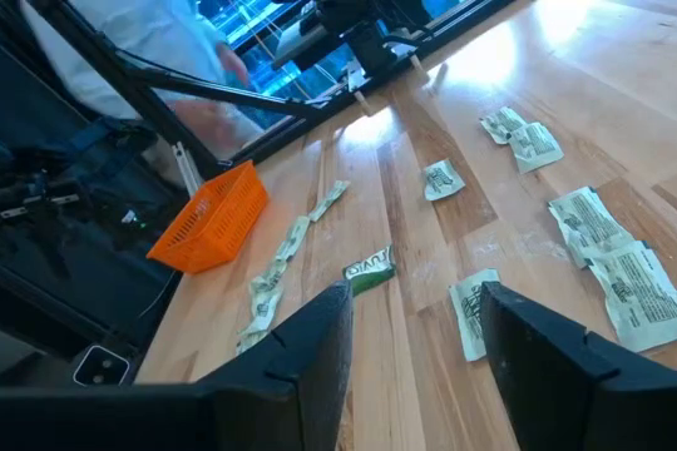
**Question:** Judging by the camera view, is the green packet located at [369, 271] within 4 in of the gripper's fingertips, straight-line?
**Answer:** Nope.

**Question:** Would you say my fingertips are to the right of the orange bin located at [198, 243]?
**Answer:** Yep.

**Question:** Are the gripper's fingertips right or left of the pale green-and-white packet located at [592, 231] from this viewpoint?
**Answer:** left

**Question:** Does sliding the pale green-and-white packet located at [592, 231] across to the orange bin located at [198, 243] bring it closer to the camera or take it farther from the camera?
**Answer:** farther

